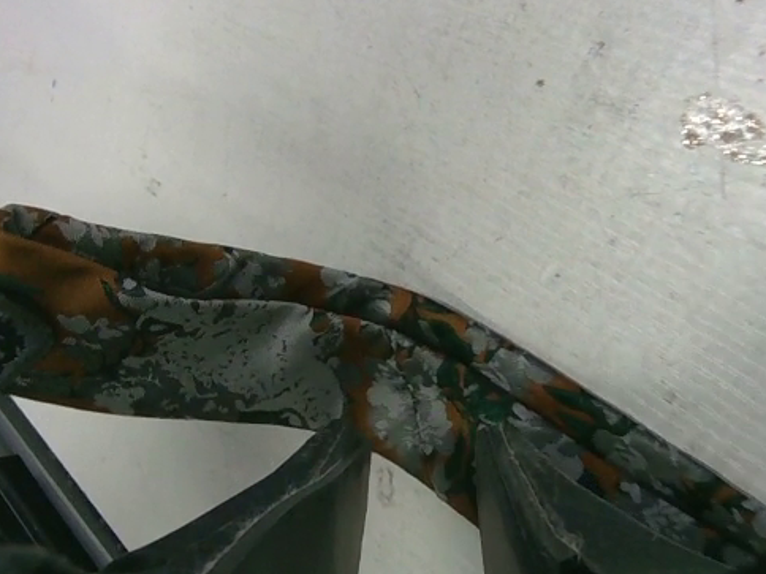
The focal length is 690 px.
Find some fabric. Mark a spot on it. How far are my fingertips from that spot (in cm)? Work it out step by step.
Where the fingertips would meet: at (419, 434), depth ≈ 14.9 cm
Fabric: at (222, 334), depth ≈ 14.6 cm
Ahead = object depth - fingertip depth = 14.6 - 14.9 = -0.3 cm
Right of the fingertips ≈ -4.2 cm
Down from the fingertips ≈ -2.2 cm
Total distance = √(ahead² + right² + down²) = √((-0.3)² + (-4.2)² + (-2.2)²) = 4.8 cm
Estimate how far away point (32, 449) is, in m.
0.332
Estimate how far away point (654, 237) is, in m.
0.146
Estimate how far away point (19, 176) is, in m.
0.311
